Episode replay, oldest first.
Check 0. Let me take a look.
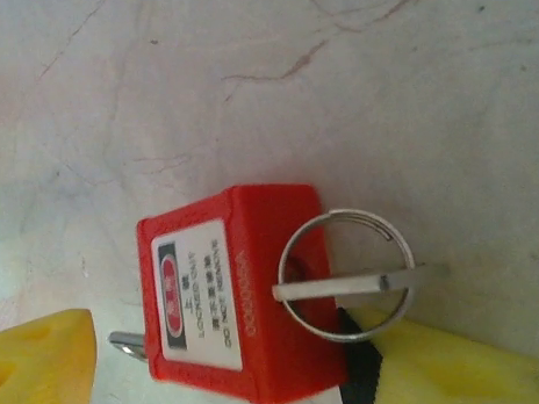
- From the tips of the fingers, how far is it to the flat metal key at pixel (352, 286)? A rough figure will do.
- Close to 3 centimetres.
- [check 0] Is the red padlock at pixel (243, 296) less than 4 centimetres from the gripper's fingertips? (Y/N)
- Y.
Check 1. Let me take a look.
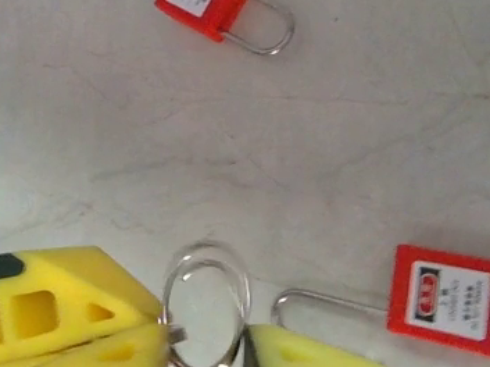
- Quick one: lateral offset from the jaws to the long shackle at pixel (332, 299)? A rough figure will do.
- That's 6 centimetres to the right.
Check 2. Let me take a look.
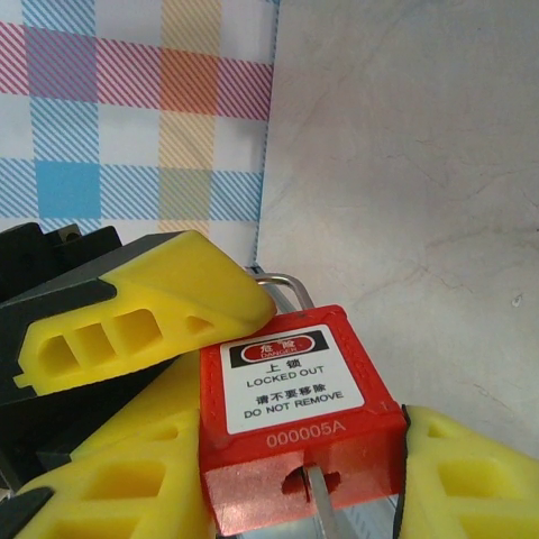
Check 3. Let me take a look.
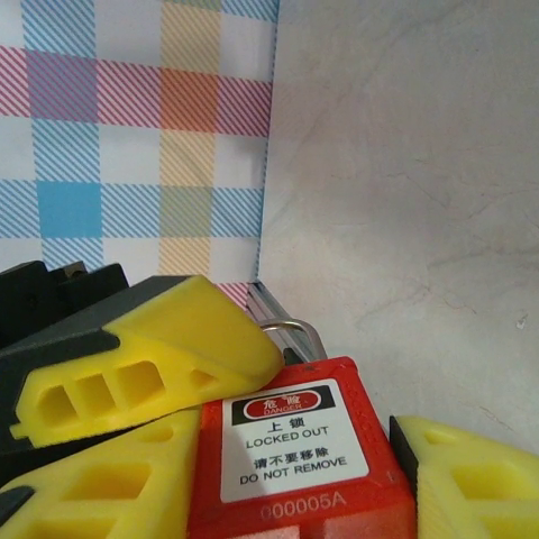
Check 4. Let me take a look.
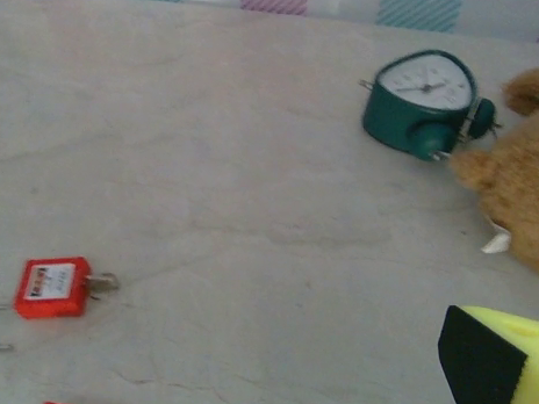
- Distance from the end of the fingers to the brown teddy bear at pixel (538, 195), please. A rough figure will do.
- The gap is 27 centimetres.
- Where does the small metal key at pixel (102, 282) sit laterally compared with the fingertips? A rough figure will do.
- 8 centimetres to the left, approximately.
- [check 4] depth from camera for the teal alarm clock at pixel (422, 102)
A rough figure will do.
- The camera is 37 centimetres from the teal alarm clock at pixel (422, 102).
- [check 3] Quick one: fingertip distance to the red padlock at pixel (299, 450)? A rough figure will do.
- It's 1 centimetre.
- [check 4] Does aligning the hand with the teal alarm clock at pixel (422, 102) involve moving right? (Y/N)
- Y.
